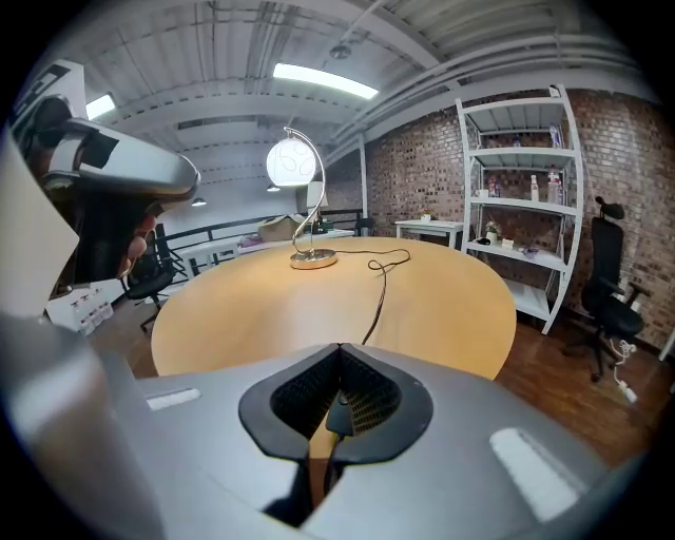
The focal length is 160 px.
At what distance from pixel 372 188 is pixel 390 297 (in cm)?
325.3

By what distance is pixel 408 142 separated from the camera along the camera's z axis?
80.09 inches

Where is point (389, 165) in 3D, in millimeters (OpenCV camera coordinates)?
(902, -1803, 2491)

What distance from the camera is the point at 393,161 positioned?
7.858 ft

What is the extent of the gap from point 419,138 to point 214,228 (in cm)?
341.6

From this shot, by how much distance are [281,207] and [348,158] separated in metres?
2.975

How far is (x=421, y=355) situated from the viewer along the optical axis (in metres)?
0.149

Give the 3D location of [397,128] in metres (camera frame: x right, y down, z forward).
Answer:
(0.980, -2.333, 2.100)

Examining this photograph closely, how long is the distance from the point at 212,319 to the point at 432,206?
2590mm

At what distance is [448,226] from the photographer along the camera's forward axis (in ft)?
4.704

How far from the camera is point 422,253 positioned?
53.0cm

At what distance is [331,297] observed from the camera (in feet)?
0.960

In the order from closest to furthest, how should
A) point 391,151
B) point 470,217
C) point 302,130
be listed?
point 470,217
point 391,151
point 302,130

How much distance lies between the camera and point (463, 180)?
155.3 centimetres

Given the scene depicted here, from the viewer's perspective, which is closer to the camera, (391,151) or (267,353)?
(267,353)

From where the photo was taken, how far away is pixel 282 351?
17.3cm

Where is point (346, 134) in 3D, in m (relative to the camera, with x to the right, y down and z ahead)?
(0.152, -2.732, 2.747)

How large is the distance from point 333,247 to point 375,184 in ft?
9.088

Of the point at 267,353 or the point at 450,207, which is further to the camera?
the point at 450,207

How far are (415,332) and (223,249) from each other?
1628 mm

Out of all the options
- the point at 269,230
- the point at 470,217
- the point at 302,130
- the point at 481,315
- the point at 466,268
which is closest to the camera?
the point at 481,315

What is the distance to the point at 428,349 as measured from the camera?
0.512 ft

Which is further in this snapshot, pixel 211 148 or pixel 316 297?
pixel 211 148
